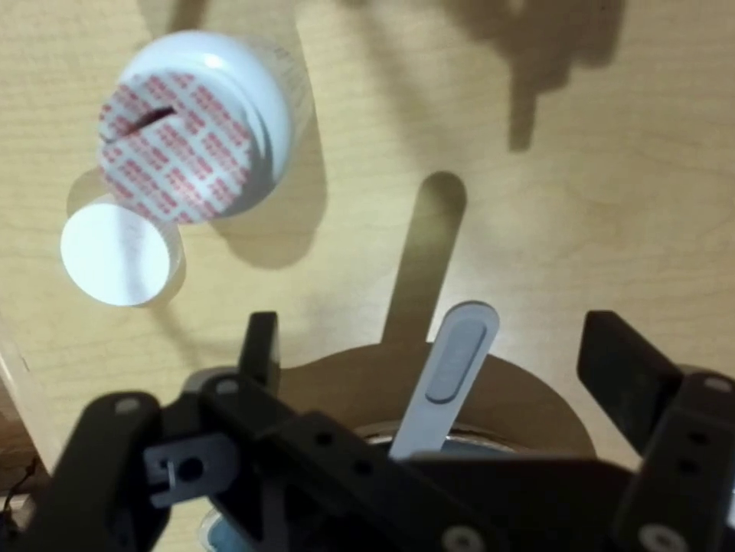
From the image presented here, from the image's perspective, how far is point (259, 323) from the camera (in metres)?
0.144

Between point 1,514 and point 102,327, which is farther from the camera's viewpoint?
point 1,514

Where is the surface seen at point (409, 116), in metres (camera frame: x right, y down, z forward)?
(0.015, -0.059, 0.211)

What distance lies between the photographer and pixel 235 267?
235 millimetres

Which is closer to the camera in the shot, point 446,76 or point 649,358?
point 649,358

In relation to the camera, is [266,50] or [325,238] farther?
[325,238]

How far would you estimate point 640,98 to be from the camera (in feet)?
0.686

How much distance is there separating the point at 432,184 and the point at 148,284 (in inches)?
4.73

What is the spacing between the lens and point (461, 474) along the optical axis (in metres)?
0.093

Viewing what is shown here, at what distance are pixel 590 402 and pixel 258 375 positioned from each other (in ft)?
0.622

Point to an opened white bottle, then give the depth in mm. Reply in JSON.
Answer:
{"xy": [194, 138], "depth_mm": 129}

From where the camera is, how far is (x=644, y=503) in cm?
7.8

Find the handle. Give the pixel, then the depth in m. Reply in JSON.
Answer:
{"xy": [450, 367], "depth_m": 0.201}

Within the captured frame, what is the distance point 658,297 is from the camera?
0.789 feet

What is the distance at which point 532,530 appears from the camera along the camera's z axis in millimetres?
83

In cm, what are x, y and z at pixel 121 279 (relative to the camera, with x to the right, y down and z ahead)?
(-9.9, 0.1, 21.9)

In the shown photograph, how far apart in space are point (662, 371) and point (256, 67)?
119 mm

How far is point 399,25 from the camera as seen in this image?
0.198 meters

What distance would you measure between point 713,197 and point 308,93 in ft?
0.519
